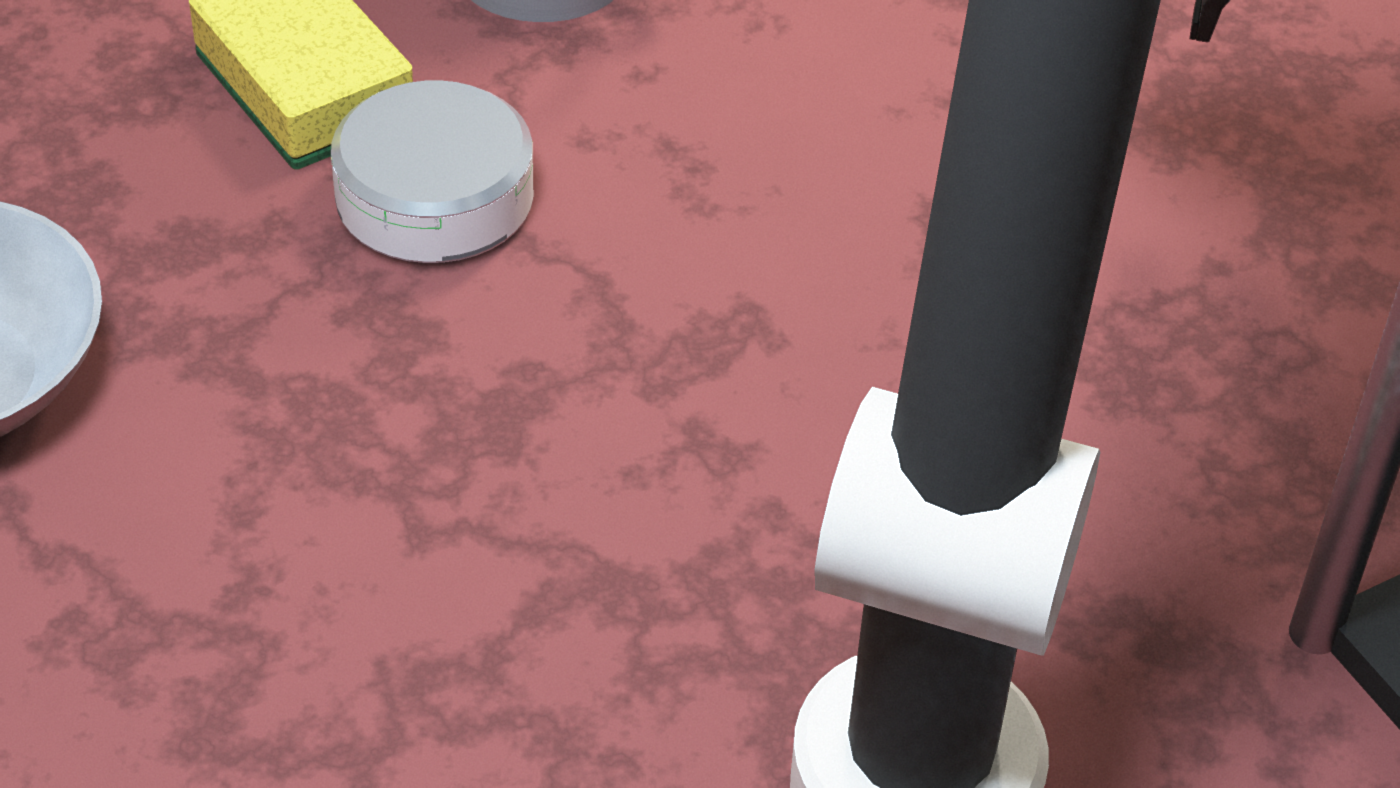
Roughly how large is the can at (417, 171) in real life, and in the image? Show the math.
Real span ≈ 8.3 cm
Edges: (332, 171), (532, 171)
Apparent span = 532 − 332 = 200 px
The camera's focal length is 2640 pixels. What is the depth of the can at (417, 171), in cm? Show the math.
Depth = focal length × real span / apparent span = 2640 × 8.3 / 200 = 109.6 cm
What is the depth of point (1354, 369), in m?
1.090
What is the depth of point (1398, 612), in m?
0.986
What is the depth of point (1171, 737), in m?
0.961
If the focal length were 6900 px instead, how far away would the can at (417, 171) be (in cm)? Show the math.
Depth = focal length × real span / apparent span = 6900 × 8.3 / 200 = 286.4 cm
